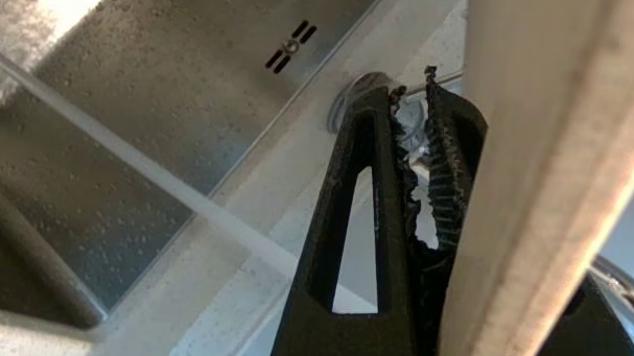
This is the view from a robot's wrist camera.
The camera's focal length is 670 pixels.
The nearer to the camera, of the spot at <12, 355> and the spot at <211, 138>, is the spot at <12, 355>.
The segment joining the spot at <94, 152> and the spot at <211, 138> has a length of 4 inches.
The estimated depth of the spot at <50, 228> from the camera is 21 inches.
The distance between the lens and the spot at <239, 103> is 21 inches.
The camera's distance to the spot at <94, 152> comes out to 21 inches.
The camera's distance to the spot at <260, 329> comes out to 22 inches.
Seen from the camera, the spot at <394, 31> lies at a depth of 21 inches.
